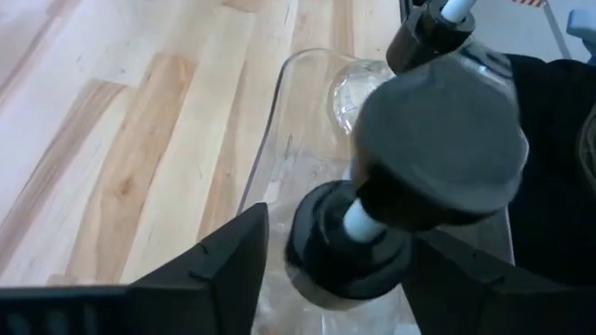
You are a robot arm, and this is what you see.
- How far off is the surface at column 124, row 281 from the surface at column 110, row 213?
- 5.4 centimeters.
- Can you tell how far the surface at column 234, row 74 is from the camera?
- 32.0 centimeters.
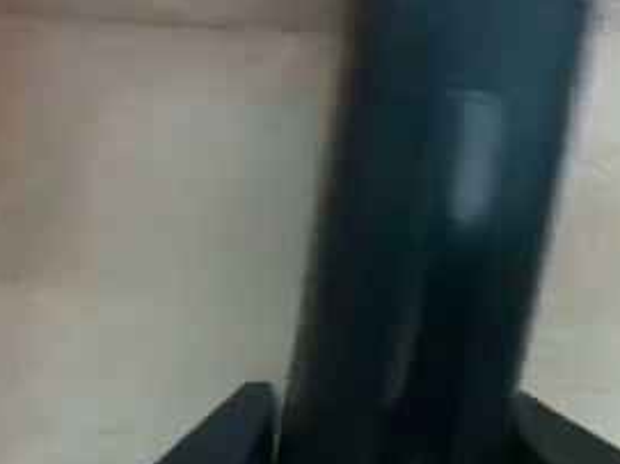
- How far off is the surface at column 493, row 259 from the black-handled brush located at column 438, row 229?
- 0.7 centimeters.
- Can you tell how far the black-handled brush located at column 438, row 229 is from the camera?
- 7.6 centimeters.
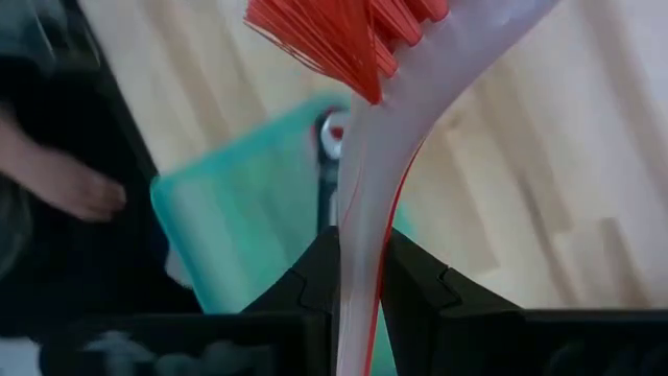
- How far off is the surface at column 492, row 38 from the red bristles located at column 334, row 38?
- 4.0 centimeters.
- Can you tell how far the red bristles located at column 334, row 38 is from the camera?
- 8.7 centimeters.
